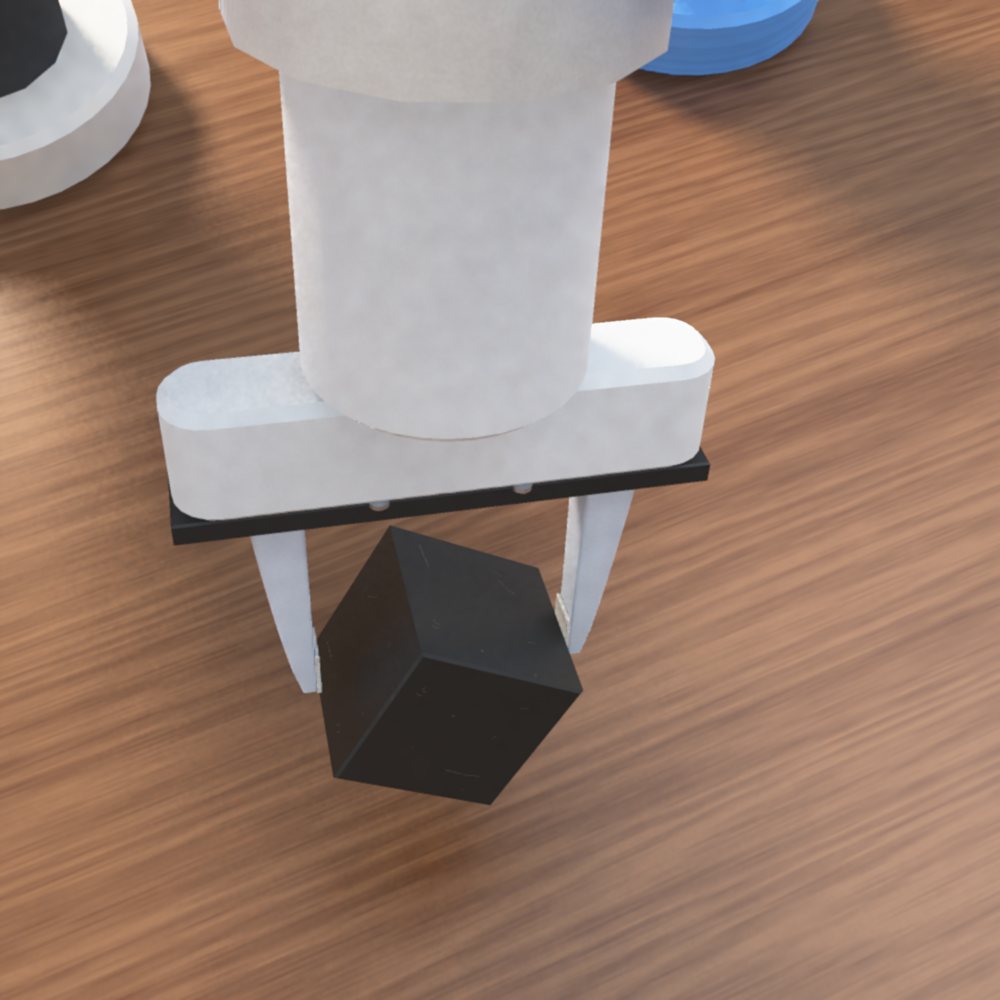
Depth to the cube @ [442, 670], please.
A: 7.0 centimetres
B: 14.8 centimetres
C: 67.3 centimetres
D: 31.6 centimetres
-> D
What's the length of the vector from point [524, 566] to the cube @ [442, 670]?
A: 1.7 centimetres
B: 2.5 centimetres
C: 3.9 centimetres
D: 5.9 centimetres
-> D
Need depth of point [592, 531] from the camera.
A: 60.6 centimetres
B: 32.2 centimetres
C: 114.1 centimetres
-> B
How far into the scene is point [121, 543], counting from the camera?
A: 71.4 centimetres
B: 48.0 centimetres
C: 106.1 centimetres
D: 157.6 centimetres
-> B
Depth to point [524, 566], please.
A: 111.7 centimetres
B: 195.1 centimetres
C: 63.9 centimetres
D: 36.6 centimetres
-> D
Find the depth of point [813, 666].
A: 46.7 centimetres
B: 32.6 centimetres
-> A
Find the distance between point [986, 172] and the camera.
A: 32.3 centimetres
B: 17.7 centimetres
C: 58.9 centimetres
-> C
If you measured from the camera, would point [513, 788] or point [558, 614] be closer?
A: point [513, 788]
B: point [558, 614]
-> B
